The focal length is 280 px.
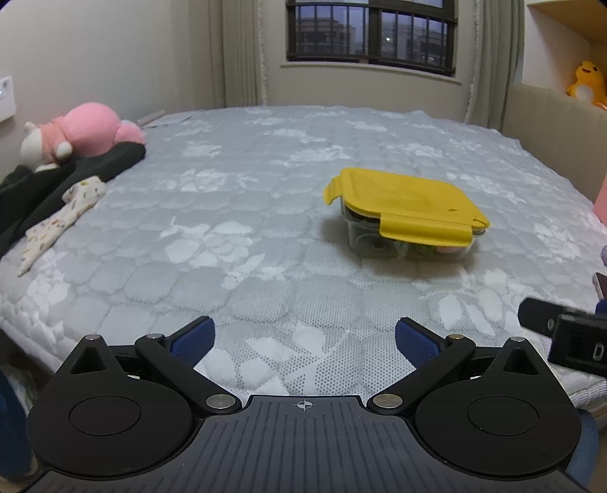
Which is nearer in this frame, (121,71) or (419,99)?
(121,71)

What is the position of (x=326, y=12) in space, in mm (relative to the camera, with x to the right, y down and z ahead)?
(185, -1913, 1691)

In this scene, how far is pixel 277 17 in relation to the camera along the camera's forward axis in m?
1.706

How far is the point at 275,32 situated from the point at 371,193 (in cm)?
222.8

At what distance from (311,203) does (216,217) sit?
159 millimetres

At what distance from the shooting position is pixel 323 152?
27.64 inches

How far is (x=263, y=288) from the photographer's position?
0.312 metres

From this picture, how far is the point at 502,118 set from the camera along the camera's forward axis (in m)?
1.678

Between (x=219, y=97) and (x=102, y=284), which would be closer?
(x=102, y=284)

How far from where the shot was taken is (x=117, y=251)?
1.196 feet

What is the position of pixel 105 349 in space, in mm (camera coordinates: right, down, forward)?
(-65, 33, 72)

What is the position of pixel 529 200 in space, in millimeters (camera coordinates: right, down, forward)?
(546, -119, 519)

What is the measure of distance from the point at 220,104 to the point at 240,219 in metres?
2.092

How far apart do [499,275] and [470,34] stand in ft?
7.720

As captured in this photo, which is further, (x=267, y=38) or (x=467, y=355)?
(x=267, y=38)

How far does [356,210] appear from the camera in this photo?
310mm

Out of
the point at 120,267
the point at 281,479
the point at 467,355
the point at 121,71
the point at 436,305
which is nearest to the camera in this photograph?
the point at 281,479

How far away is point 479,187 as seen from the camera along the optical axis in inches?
21.73

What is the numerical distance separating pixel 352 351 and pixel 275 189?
1.173 feet

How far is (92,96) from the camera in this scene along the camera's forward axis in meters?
0.867

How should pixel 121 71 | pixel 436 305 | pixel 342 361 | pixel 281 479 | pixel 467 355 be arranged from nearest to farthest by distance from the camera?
pixel 281 479
pixel 467 355
pixel 342 361
pixel 436 305
pixel 121 71

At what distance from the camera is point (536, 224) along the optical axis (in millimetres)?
432

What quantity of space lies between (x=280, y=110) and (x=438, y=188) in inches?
42.35
